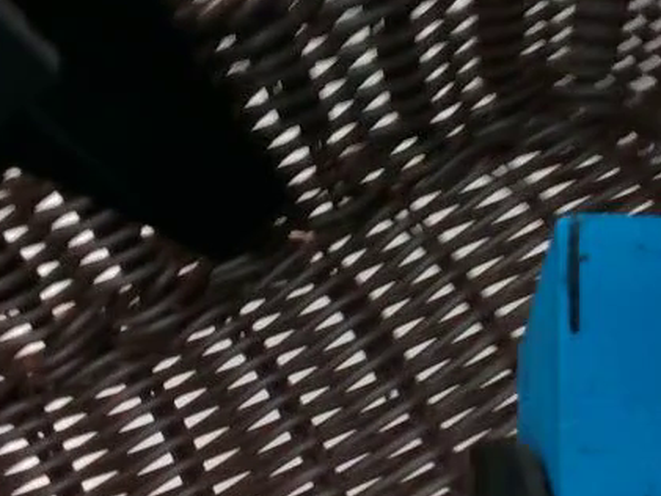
| depth reading for pixel 160,229 (centimetres) | 19.8 |
| depth reading for pixel 27,82 (centimetres) | 9.6 |
| depth reading for pixel 613,295 (centimetres) | 10.3 |
| depth reading for pixel 564,394 (centimetres) | 9.8 |
| depth reading for pixel 592,269 (centimetres) | 10.5 |
